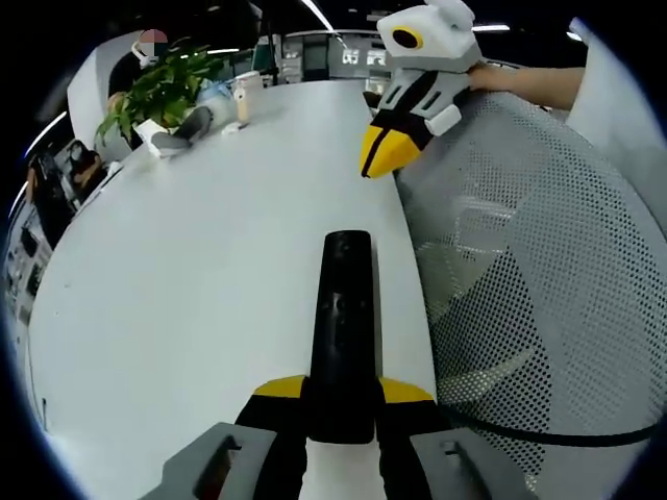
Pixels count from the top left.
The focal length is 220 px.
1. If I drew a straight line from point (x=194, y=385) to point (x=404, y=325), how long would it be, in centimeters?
About 16.1 centimeters.
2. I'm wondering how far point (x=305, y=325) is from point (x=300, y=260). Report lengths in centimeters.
About 5.7 centimeters.
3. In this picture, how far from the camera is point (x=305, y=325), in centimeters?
About 14.8 centimeters.
